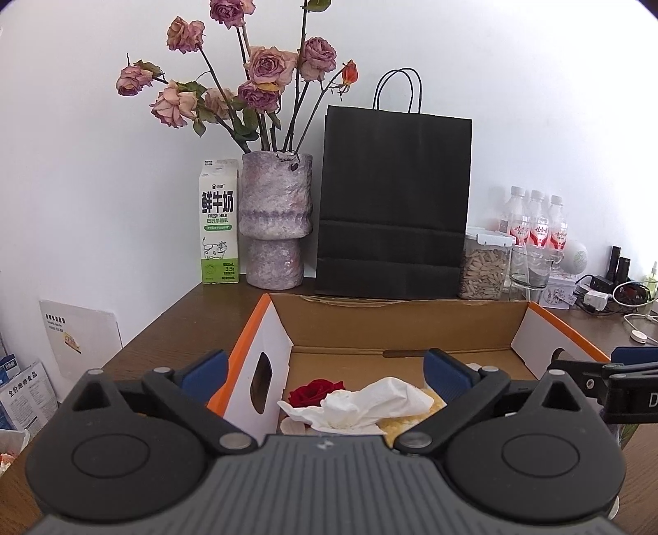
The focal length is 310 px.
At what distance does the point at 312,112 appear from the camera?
1.752 feet

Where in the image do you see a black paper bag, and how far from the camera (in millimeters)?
(394,205), 491 millimeters

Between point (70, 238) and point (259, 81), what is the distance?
0.73m

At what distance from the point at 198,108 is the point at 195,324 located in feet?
1.10

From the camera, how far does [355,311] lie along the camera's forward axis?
332 mm

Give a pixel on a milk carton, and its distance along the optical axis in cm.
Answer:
(218, 221), 52.7 cm

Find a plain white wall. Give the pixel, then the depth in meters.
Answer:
(103,164), 0.594 meters

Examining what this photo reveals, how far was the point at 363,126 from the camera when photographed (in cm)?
46.8

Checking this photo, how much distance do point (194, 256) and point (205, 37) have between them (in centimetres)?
51.7

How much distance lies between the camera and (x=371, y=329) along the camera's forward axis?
0.34 m

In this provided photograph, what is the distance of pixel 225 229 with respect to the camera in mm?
534

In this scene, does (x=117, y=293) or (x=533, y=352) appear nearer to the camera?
(x=533, y=352)

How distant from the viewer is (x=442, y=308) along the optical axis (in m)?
0.33

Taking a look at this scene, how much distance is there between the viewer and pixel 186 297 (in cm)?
48.7

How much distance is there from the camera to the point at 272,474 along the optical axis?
4.8 centimetres

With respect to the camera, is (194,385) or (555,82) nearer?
(194,385)

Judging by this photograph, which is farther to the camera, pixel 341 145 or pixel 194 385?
pixel 341 145

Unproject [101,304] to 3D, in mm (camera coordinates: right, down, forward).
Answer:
(-642, 83, 704)

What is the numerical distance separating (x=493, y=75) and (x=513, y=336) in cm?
55.4

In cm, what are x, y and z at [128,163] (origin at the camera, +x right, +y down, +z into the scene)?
(-47.5, -27.0, 59.3)
